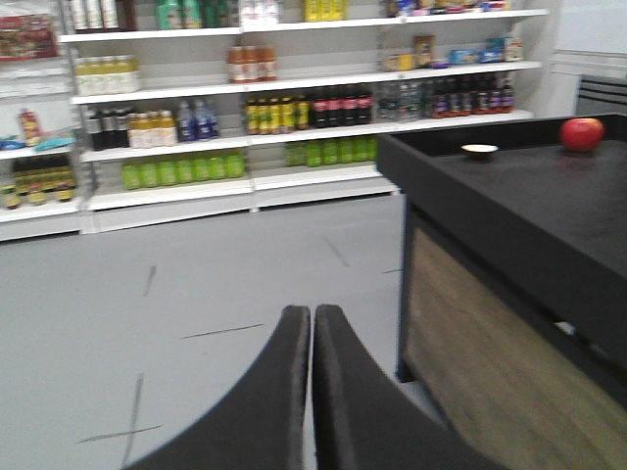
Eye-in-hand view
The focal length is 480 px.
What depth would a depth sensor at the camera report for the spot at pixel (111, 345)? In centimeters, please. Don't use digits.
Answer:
one hundred seventy-three centimetres
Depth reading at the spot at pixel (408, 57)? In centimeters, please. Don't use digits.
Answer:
two hundred ninety-one centimetres
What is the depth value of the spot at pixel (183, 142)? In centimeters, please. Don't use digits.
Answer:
two hundred seventy-six centimetres
